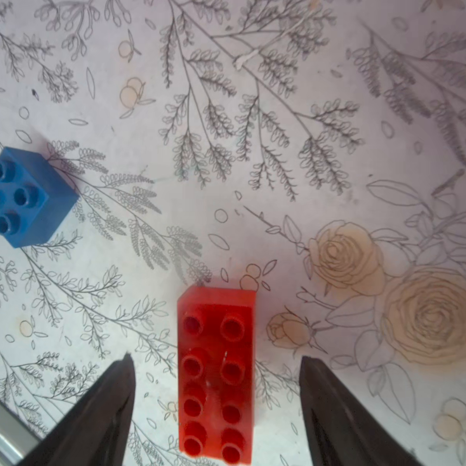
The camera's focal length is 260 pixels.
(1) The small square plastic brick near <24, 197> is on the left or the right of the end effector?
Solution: left
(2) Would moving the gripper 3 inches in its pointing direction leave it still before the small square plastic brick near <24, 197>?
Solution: no
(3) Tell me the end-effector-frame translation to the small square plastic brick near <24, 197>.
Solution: 3.6 inches to the left / 1.8 inches up / 1.9 inches forward
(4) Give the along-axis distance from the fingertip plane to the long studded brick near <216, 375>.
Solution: 0.3 inches
